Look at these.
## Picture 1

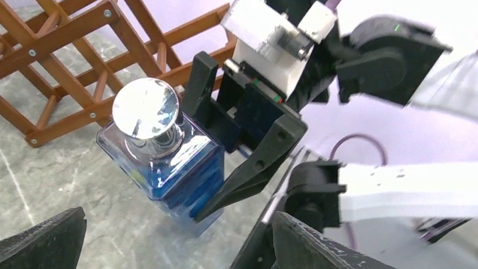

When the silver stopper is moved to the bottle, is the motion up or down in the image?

down

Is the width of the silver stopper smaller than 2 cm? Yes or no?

no

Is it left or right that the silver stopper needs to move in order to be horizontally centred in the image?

right

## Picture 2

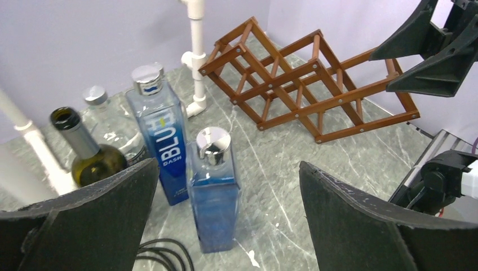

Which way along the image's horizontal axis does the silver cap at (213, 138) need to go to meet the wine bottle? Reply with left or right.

left

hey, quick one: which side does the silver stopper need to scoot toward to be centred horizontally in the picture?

right

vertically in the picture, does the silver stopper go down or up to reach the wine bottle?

down

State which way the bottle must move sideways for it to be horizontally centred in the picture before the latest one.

right

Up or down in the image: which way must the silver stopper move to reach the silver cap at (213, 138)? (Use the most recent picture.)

down

